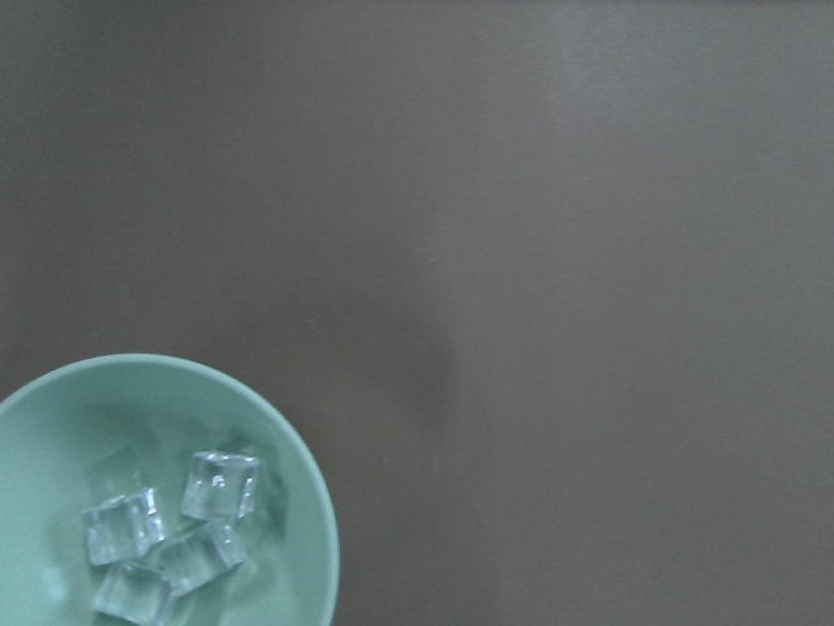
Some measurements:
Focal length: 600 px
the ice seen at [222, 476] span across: 2.6cm
